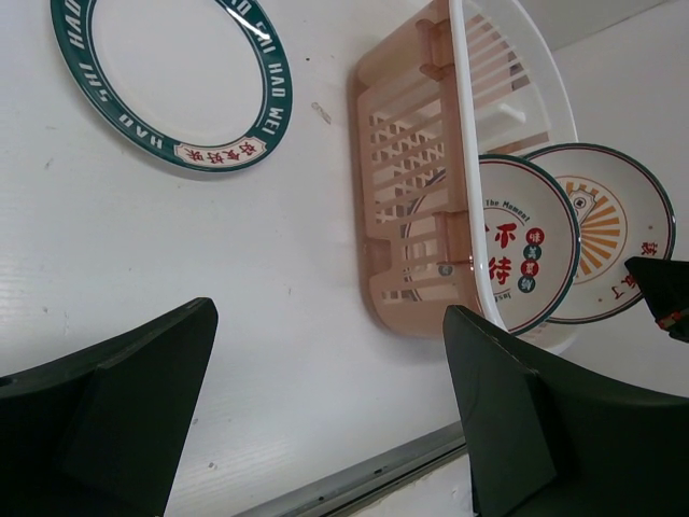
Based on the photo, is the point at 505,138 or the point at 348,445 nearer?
the point at 348,445

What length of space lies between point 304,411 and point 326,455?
0.053m

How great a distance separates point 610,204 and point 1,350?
547 millimetres

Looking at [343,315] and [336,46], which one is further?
[336,46]

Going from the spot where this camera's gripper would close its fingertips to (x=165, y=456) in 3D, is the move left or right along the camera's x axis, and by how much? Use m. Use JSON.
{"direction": "left", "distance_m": 0.042}

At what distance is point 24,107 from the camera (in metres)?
0.274

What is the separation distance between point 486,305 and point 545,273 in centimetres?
10.9

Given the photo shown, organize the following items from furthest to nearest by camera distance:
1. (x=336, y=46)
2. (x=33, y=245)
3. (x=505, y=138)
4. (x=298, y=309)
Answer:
(x=505, y=138), (x=336, y=46), (x=298, y=309), (x=33, y=245)

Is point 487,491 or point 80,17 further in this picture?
point 80,17

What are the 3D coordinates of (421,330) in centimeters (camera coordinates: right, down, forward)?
(7.9, 7.0, 43.7)

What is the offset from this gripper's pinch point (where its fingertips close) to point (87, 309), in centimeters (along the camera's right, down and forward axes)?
(-16.9, 1.6, 13.7)

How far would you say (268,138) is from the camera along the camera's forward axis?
39.1cm

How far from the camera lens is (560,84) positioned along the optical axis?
567 mm

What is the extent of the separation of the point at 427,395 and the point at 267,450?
248mm

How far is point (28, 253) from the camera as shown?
26.5cm

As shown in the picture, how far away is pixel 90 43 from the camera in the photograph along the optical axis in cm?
30.0

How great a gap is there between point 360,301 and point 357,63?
296 mm

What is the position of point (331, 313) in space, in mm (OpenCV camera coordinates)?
(-14, 54, 445)

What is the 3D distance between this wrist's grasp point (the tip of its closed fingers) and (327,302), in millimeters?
295

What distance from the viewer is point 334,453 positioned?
0.423 m

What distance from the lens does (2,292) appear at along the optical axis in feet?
0.832

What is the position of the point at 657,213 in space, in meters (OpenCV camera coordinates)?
(0.322, -0.050, 0.430)

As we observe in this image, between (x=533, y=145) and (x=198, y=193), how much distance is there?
1.618 feet

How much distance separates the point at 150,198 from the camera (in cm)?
32.5

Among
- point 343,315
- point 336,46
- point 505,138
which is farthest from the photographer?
point 505,138

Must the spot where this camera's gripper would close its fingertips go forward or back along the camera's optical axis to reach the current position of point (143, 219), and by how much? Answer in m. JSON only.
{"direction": "forward", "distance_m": 0.170}

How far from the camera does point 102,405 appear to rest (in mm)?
83
